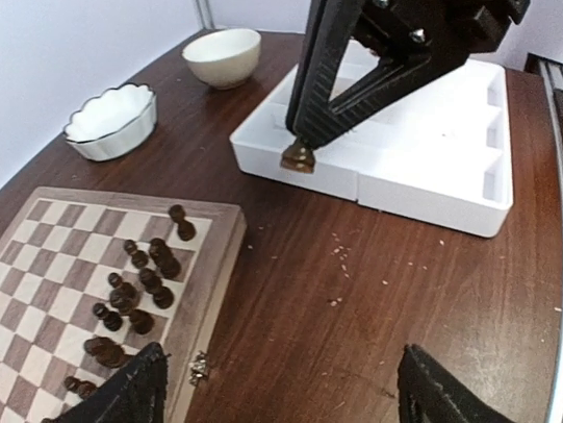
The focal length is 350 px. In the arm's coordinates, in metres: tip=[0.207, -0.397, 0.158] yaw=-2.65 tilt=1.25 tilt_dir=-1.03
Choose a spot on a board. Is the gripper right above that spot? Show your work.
Board: at (24, 321)
Going straight down, the gripper lands: below the picture
Gap right in the picture ≈ -0.250 m
Gap up in the picture ≈ 0.057 m
Picture right, in the arm's axes = (cos(yaw), sin(yaw)) = (cos(-2.65), sin(-2.65)) = (-0.882, -0.472)
Picture up, in the arm's axes = (-sin(yaw), cos(yaw)) = (0.472, -0.882)
Move = gap right × picture right + gap up × picture up = -0.250 × (-0.882, -0.472) + 0.057 × (0.472, -0.882) = (0.247, 0.068) m
Target = tip + move = (0.207, -0.397) + (0.247, 0.068) = (0.454, -0.329) m
Length of the move = √(0.247² + 0.068²) = 0.256 m
Lined up (within 0.02 m)? 0.256 ≥ 0.02, so no
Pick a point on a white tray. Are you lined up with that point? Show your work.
White tray: at (429, 159)
Going straight down, the gripper lands: below the picture
Gap right in the picture ≈ 0.135 m
Gap up in the picture ≈ 0.236 m
Picture right, in the arm's axes = (cos(yaw), sin(yaw)) = (cos(-2.65), sin(-2.65)) = (-0.882, -0.472)
Picture up, in the arm's axes = (-sin(yaw), cos(yaw)) = (0.472, -0.882)
Move = gap right × picture right + gap up × picture up = 0.135 × (-0.882, -0.472) + 0.236 × (0.472, -0.882) = (-0.008, -0.272) m
Target = tip + move = (0.207, -0.397) + (-0.008, -0.272) = (0.199, -0.669) m
Length of the move = √((-0.008)² + (-0.272)²) = 0.272 m
Lined up (within 0.02 m)? 0.272 ≥ 0.02, so no
